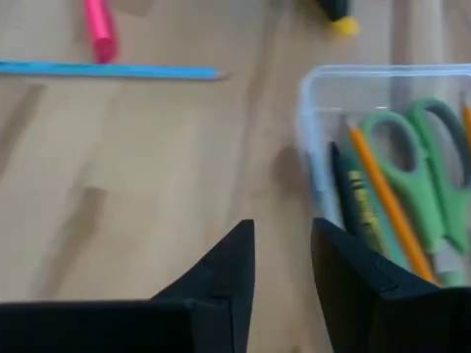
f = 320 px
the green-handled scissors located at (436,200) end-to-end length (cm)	8.5
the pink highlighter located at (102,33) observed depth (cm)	20.1
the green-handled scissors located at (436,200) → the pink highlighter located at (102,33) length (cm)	23.1
